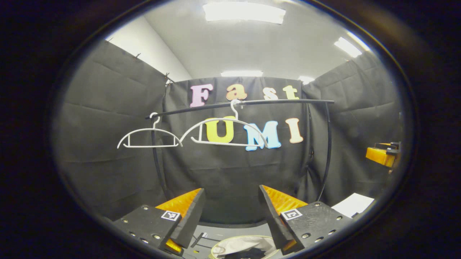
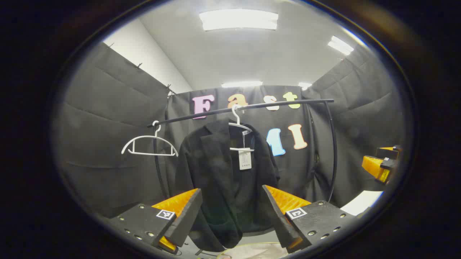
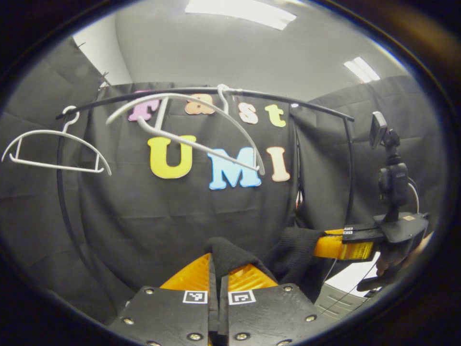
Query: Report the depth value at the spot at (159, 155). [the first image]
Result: 41.2 in
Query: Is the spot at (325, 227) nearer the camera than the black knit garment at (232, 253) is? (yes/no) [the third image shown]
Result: No
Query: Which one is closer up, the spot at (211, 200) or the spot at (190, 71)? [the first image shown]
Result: The spot at (211, 200)
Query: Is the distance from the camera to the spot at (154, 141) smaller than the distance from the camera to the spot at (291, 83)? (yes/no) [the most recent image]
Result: Yes
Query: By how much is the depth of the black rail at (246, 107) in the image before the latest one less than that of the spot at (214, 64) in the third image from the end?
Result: 69.0 in
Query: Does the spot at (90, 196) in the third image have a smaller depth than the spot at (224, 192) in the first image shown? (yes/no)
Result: Yes
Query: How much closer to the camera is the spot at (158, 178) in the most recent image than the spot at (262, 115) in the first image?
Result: 12.7 in
